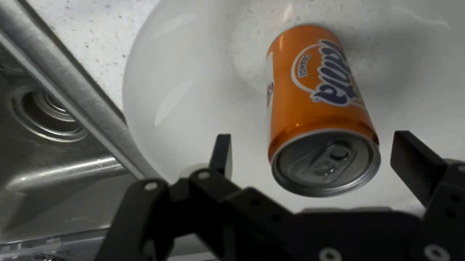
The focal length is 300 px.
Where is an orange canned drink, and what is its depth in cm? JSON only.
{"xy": [323, 150], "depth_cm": 14.3}
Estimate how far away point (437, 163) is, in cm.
12.1
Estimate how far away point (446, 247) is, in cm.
7.1
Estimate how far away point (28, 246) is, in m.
0.478
